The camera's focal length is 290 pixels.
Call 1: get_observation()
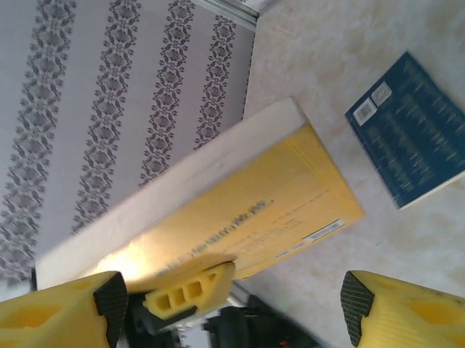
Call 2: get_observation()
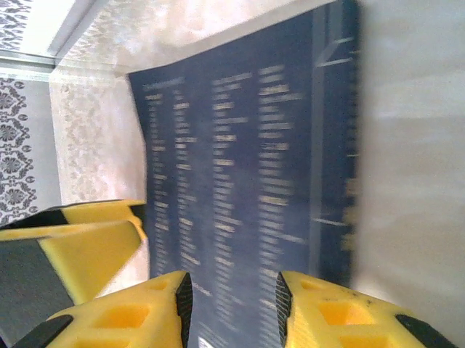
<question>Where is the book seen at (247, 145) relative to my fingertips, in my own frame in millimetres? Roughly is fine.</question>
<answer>Right: 6 mm; up: 31 mm; forward: 49 mm</answer>
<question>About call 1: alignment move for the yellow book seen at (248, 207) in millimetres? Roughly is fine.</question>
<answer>Right: 7 mm; up: 2 mm</answer>
